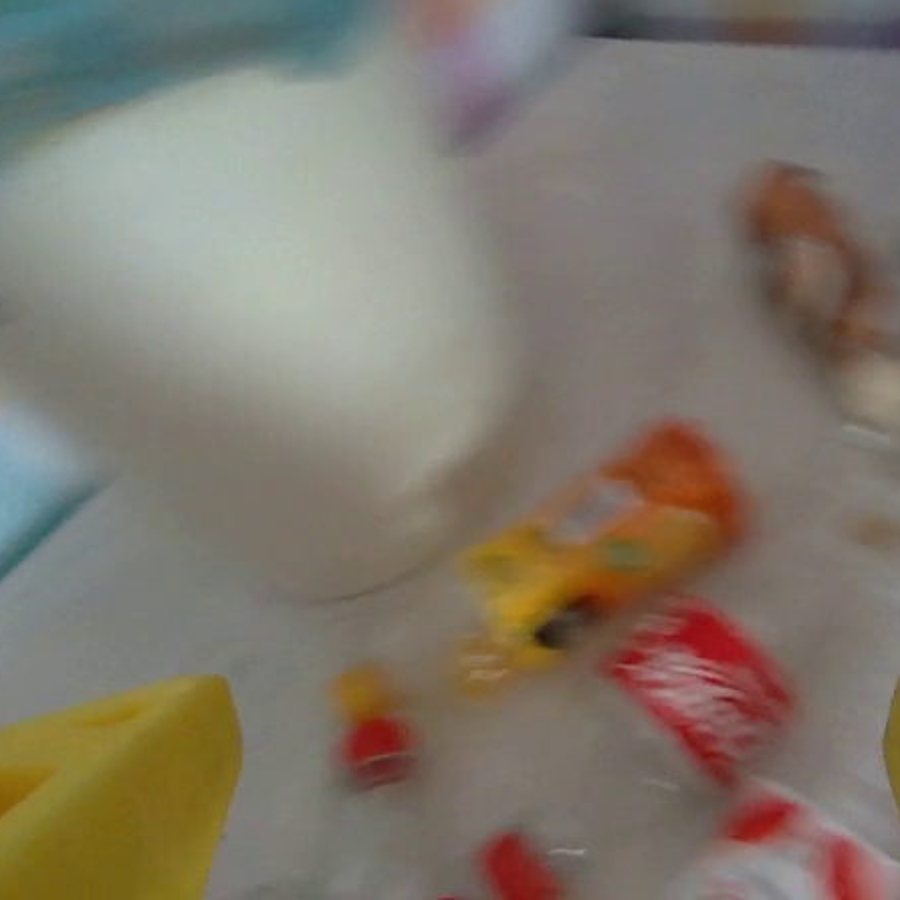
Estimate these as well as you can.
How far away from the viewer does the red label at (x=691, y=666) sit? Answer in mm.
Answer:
Approximately 287 mm.
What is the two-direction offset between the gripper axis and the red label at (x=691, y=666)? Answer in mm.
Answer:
Right 49 mm, then down 134 mm.
